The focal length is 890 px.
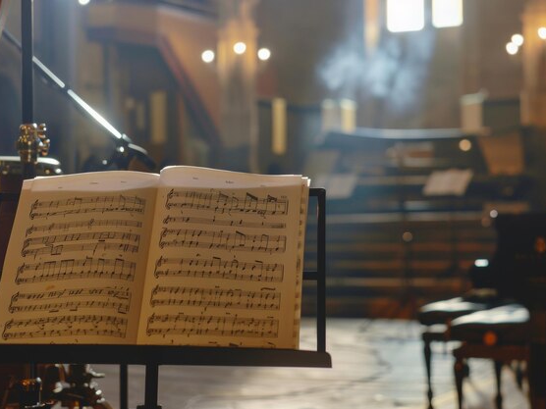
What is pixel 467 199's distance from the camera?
42.5ft

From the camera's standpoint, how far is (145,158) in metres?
3.26

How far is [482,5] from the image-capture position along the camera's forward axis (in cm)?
1759

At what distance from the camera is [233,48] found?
655 inches

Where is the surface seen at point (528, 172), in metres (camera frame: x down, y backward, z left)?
(-0.49, -13.54, -3.91)

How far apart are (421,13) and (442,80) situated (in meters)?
1.60

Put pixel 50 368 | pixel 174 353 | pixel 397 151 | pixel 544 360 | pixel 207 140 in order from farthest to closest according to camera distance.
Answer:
pixel 207 140
pixel 397 151
pixel 544 360
pixel 50 368
pixel 174 353

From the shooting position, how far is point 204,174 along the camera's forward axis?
206 cm

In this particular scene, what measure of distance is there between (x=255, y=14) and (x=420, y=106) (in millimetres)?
3922

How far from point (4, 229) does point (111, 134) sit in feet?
1.60

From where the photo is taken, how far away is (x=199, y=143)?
1692 centimetres

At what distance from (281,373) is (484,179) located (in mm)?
7491

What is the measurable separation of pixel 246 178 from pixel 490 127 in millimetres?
13828

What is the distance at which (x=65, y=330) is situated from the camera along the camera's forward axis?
196 cm

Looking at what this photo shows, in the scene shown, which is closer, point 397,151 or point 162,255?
point 162,255

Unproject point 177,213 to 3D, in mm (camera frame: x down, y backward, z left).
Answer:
(20, -2000, 216)

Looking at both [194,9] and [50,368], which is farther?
[194,9]

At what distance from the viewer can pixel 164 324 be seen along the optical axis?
190 cm

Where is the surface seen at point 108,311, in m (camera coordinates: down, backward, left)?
(0.24, -1.96, 0.36)

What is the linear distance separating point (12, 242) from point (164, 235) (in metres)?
0.37

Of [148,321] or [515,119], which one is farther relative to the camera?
[515,119]

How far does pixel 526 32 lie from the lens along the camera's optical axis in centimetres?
1480

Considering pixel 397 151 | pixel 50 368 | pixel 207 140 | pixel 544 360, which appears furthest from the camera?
pixel 207 140
